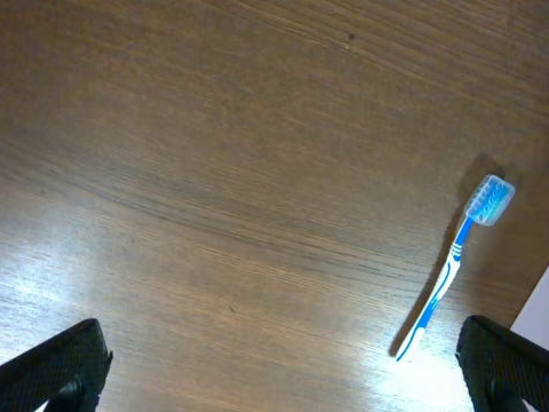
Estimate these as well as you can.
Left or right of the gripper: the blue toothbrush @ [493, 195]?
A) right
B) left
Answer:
A)
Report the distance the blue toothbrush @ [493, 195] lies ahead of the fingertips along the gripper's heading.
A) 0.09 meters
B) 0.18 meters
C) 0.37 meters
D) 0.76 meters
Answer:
B)
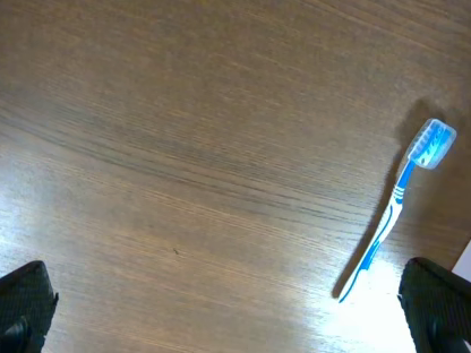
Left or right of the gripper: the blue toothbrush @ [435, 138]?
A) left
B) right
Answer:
B)
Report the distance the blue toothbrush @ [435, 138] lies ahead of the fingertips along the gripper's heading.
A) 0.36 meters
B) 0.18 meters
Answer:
B)
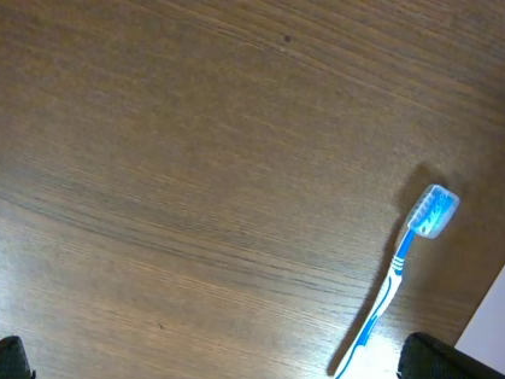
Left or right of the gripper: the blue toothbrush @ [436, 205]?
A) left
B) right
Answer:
B)
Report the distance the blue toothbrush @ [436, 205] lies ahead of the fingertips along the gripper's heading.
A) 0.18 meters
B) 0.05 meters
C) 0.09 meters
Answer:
A)
